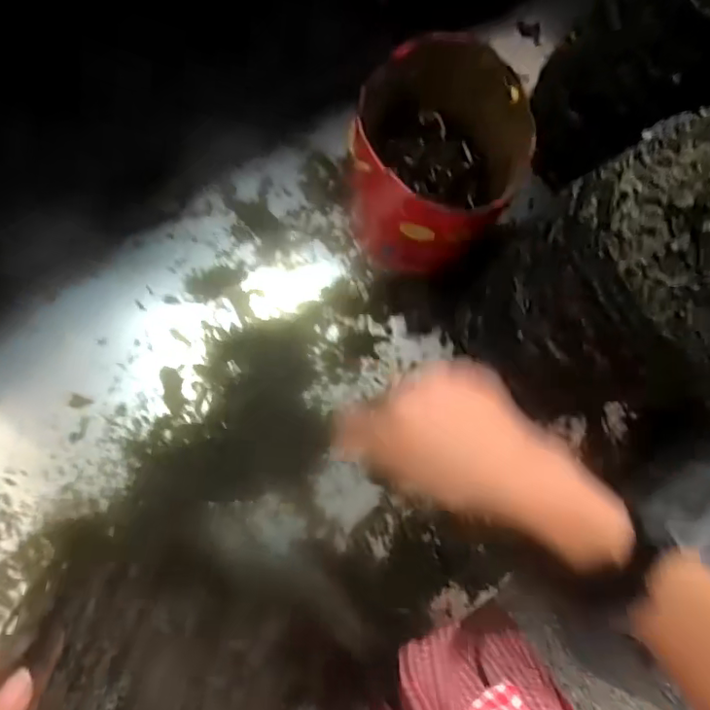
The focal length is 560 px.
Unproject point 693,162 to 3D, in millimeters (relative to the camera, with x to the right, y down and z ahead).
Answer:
(228, -129, 379)

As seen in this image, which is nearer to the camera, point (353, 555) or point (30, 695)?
point (30, 695)

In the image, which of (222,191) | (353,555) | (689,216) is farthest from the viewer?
(222,191)

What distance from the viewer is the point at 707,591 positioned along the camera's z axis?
284 mm

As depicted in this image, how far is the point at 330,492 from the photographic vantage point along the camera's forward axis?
604 millimetres

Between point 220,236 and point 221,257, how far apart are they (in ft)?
0.084

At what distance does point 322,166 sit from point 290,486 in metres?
0.370

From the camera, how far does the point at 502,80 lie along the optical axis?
1.693ft

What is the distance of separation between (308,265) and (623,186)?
14.09 inches

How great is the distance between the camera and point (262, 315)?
2.087 feet

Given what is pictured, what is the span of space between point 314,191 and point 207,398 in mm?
268

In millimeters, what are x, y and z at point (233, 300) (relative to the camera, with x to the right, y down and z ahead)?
(-136, -62, 634)

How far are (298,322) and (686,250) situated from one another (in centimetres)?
38.8

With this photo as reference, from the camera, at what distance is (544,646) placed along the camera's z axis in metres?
1.201

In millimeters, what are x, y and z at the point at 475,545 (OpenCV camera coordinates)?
(126, 200, 592)

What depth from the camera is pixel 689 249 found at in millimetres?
374

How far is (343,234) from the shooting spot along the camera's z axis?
659 millimetres

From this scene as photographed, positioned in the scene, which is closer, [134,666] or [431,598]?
[134,666]

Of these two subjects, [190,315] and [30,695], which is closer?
[30,695]

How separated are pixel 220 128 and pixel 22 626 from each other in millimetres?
519

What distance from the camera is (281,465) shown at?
1.998 ft

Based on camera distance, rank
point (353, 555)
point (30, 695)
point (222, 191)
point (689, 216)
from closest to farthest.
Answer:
point (30, 695)
point (689, 216)
point (353, 555)
point (222, 191)

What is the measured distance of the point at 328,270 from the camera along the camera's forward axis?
0.648 metres
